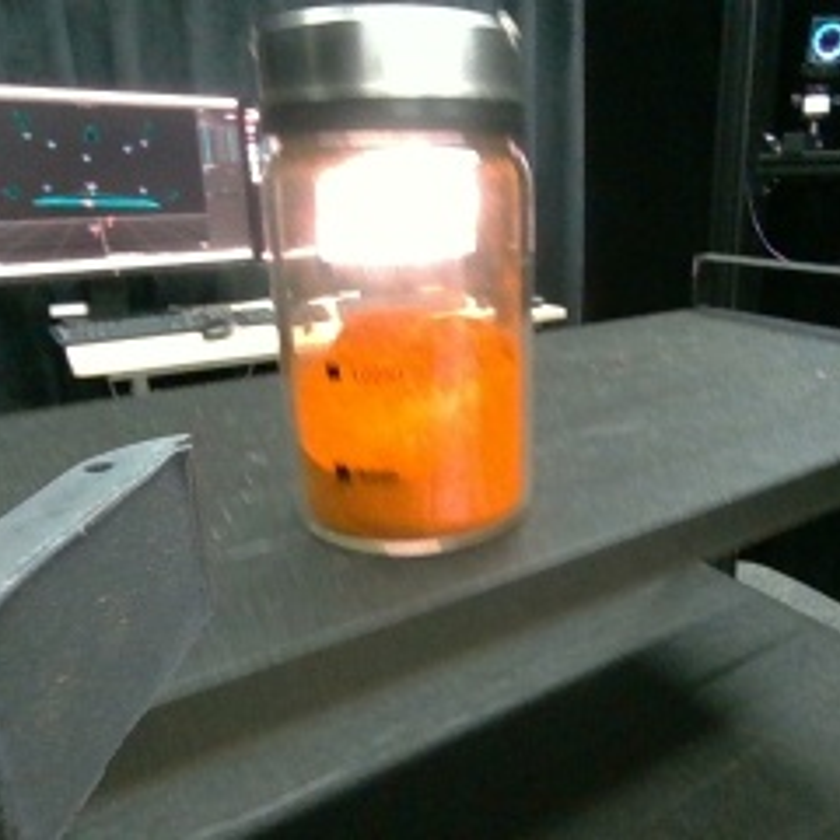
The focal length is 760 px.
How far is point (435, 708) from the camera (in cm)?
32.4
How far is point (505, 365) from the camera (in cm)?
14.7
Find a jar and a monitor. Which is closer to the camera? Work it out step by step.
Jar: at (397, 194), depth ≈ 13.0 cm
Monitor: at (82, 183), depth ≈ 144.9 cm
Compare the depths: 13.0 < 144.9
Answer: jar
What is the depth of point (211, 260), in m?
1.627
